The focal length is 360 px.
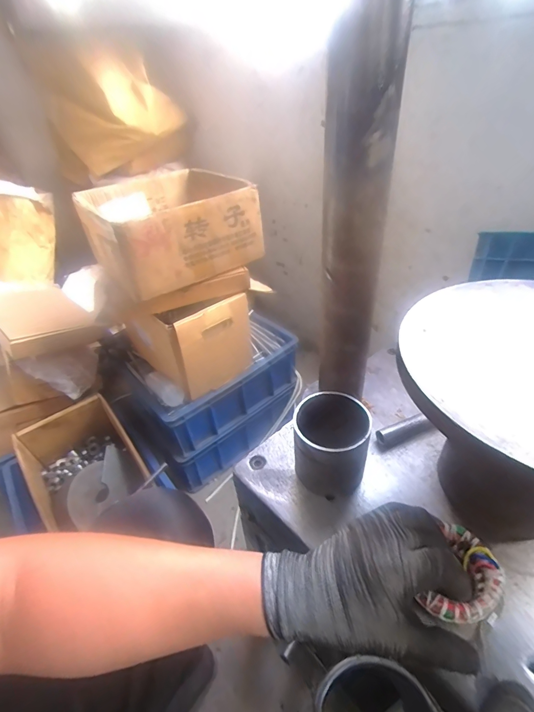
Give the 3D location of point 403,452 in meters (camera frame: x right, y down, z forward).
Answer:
(0.177, 0.125, 0.466)

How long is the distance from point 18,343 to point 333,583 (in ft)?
2.254

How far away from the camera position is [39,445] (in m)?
0.742

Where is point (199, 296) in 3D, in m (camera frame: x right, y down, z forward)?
(-0.126, -0.112, 0.673)

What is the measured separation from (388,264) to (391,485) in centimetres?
67.0

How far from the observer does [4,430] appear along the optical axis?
785mm

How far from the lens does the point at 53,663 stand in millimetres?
281

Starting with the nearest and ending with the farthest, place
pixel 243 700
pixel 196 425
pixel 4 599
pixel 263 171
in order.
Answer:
pixel 4 599
pixel 243 700
pixel 196 425
pixel 263 171

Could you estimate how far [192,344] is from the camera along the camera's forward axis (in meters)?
0.686

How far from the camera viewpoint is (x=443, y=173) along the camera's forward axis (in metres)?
0.791

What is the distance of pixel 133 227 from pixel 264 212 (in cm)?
69.4

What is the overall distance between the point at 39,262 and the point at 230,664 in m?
1.194

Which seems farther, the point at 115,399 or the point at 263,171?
the point at 263,171

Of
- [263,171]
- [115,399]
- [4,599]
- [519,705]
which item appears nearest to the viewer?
[519,705]

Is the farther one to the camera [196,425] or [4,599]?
[196,425]

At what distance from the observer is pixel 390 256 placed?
940mm

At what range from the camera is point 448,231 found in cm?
82.4

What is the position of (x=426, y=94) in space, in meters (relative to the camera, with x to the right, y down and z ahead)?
(0.325, -0.532, 0.732)

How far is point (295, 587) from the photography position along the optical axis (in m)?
0.292

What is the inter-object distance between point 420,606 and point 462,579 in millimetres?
40

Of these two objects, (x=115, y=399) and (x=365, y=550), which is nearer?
(x=365, y=550)

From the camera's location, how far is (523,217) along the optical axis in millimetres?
714
